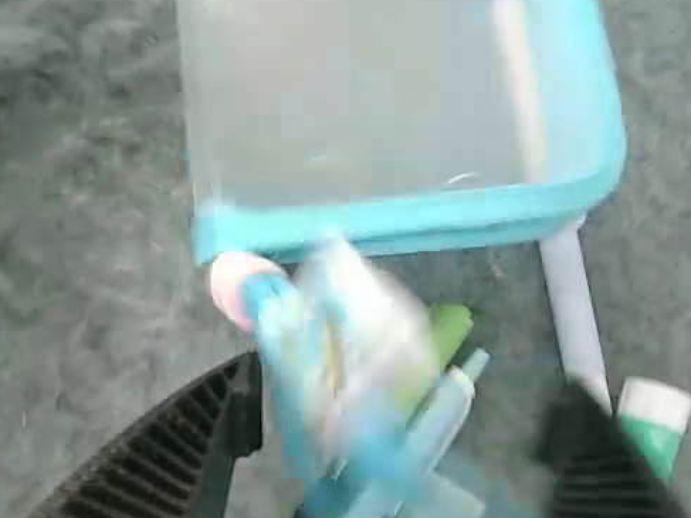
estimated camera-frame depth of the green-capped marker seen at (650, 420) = 20.0 centimeters
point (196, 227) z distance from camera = 19.5 centimeters
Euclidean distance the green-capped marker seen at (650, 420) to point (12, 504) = 19.1 centimeters
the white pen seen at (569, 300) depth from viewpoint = 21.0 centimeters
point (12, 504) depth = 17.9 centimeters
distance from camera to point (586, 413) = 11.2 centimeters
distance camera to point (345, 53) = 21.0 centimeters
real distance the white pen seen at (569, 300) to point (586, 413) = 10.3 centimeters
